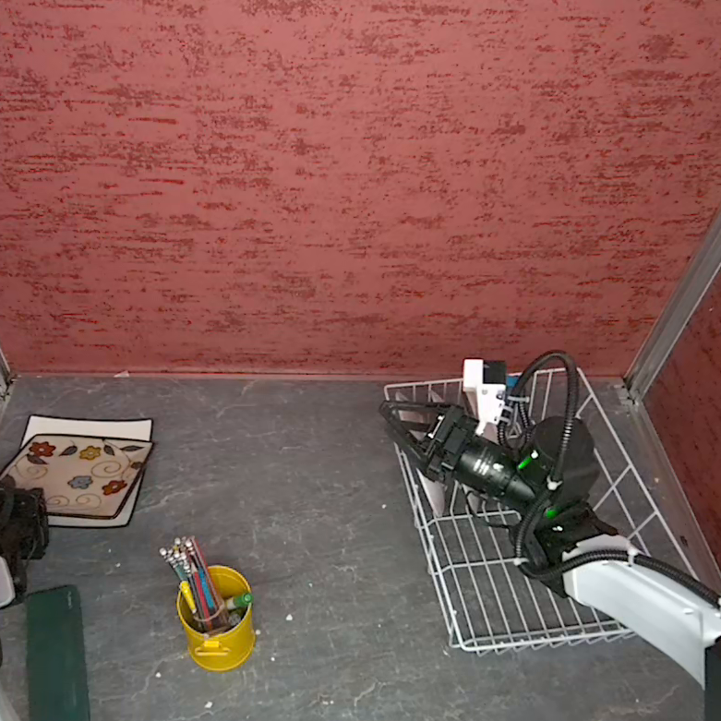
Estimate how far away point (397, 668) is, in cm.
90.0
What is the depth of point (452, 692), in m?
0.88
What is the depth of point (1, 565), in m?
0.73
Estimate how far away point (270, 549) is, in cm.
101.7
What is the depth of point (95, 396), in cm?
122.8
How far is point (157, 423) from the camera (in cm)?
117.0
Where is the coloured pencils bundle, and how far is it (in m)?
(209, 607), 0.842 m
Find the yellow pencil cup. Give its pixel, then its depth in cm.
(225, 649), 82.7 cm
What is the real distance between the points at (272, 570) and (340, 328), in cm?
45.8
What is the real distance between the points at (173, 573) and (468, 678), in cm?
41.8
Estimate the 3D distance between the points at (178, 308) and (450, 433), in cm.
62.5
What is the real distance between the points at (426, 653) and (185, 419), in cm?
56.5
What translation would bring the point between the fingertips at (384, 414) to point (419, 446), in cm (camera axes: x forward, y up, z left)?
-7.7, -3.7, -2.6
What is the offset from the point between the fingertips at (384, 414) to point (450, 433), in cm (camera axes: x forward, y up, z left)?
-7.6, -2.4, -6.0
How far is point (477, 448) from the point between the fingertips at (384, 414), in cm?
11.6
